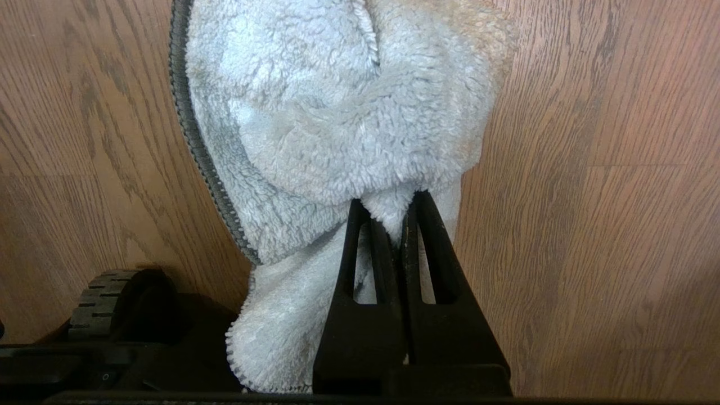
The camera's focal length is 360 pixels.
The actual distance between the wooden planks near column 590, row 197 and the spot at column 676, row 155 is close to 11 centimeters.
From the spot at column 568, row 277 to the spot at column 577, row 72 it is 28 centimeters.
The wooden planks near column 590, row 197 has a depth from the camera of 46 centimeters.
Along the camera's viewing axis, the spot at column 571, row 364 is 58 centimeters out.
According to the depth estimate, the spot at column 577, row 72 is 39 centimeters from the camera.
